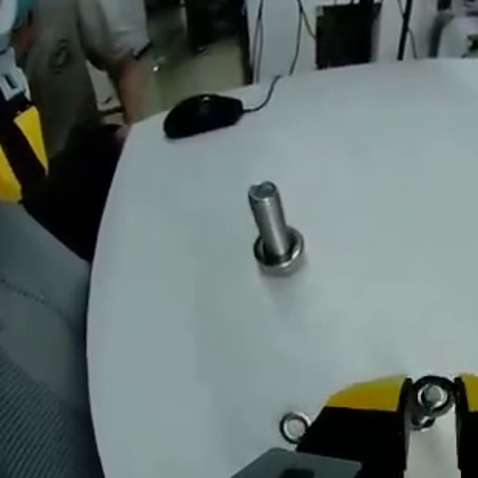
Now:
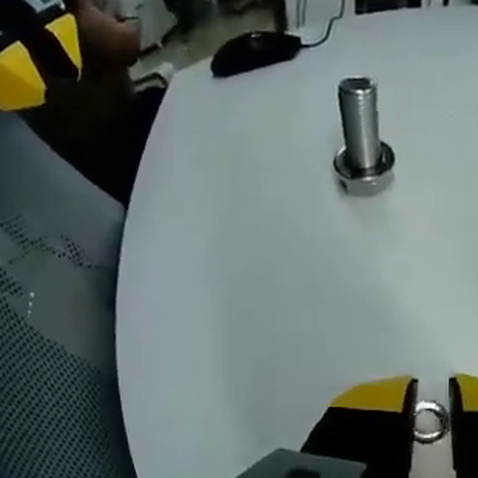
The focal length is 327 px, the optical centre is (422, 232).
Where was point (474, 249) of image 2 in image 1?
[367, 327]
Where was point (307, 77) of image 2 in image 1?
[245, 147]
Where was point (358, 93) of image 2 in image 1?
[265, 200]
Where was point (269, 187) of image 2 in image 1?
[205, 262]
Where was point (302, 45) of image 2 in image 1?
[244, 110]
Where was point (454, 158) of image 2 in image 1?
[360, 239]
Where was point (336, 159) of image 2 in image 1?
[257, 244]
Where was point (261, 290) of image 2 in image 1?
[199, 355]
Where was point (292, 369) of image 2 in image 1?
[223, 419]
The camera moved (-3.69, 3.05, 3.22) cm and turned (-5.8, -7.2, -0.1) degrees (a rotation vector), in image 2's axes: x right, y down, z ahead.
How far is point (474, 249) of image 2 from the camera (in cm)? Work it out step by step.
Match in image 1: (367, 327)
Lens distortion: small
With the camera's turn undone = (367, 327) rotated by (5.8, 7.2, 0.1) degrees = (409, 291)
Disparity in x = 409 - 474 = -65 px
Pixels from centre = 409 - 422 = -13 px
Depth = (focal length × move right - pixels from centre × move ahead) / disparity = (327 × (-3.69) - (-13) × 3.22) / (-65) = (-1206.63 - (-41.86)) / (-65) = -1164.77 / (-65) = 17.9 cm
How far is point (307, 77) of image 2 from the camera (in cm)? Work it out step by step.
Match in image 1: (245, 147)
Lens distortion: too large to triangulate
Estimated depth ≈ 28.3 cm
